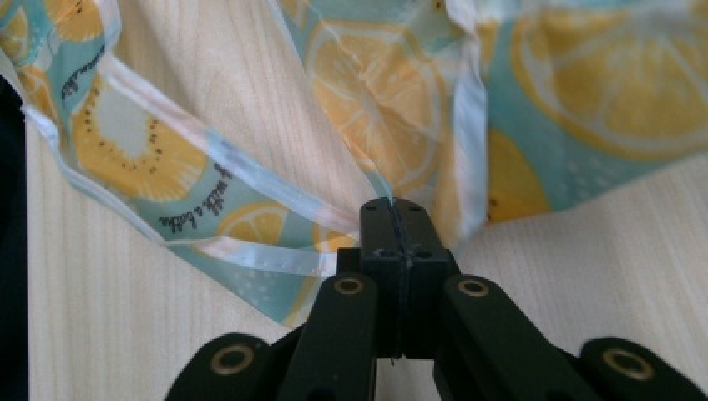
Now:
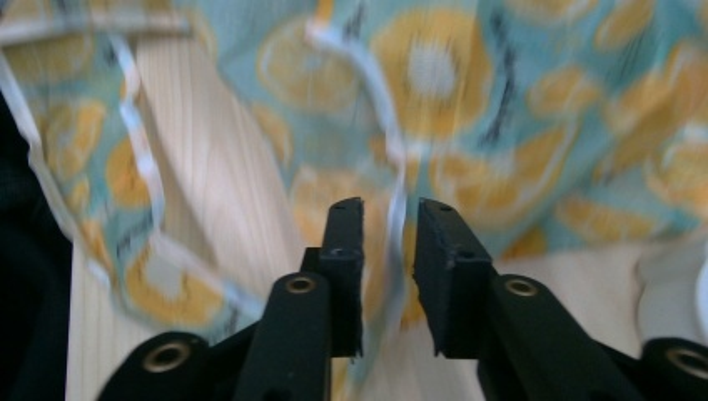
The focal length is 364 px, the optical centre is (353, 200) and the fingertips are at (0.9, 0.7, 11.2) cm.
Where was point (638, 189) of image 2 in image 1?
out of view
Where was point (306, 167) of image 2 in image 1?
[328, 19]
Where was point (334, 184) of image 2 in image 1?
[369, 41]
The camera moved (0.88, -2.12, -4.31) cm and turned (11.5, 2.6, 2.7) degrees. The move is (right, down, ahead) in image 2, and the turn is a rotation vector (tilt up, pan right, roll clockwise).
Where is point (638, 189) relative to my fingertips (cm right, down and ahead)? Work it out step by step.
Match in image 1: out of view, so can't triangulate
Depth by eye ≈ 17.0 cm
Right of the camera ≈ 13.5 cm
Down from the camera ≈ -0.5 cm
From the fingertips = (right, down, depth) - fingertips = (13.5, -0.5, 17.0) - (0.9, 0.7, 11.2) = (12.6, -1.2, 5.8) cm
Between the fingers? no
